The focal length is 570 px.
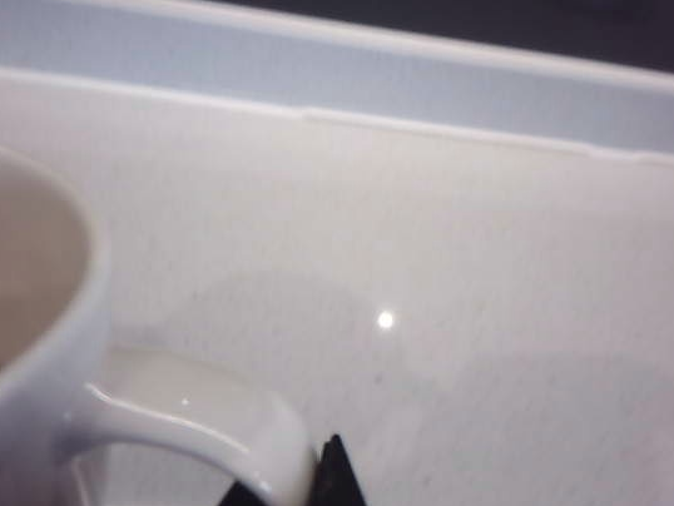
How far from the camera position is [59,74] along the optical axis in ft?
1.104

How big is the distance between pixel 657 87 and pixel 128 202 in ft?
1.065

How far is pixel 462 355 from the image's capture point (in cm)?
23.8

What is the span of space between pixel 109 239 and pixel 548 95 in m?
0.272

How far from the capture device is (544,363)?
9.47 inches

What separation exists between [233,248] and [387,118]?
15.3 centimetres

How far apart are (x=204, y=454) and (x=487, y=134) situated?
333mm

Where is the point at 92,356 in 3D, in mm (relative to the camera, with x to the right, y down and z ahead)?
(-34, 14, 81)

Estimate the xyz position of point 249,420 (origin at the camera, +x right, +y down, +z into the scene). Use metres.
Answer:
(-0.013, 0.024, 0.084)

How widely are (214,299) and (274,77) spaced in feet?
0.533

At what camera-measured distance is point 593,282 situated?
0.929ft

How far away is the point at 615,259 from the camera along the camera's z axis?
300 mm

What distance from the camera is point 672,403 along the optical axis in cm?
23.4

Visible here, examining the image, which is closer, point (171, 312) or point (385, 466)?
point (385, 466)

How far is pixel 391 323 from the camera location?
0.804 ft

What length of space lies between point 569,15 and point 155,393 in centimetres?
35.0

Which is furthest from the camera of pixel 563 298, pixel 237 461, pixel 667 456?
pixel 563 298

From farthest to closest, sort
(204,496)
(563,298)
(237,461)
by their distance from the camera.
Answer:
(563,298)
(204,496)
(237,461)

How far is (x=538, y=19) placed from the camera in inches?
13.47

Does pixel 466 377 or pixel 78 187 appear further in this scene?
pixel 78 187

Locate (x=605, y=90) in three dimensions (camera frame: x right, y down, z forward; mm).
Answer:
(171, -103, 356)

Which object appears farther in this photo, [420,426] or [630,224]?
[630,224]

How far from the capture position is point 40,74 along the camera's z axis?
0.336m
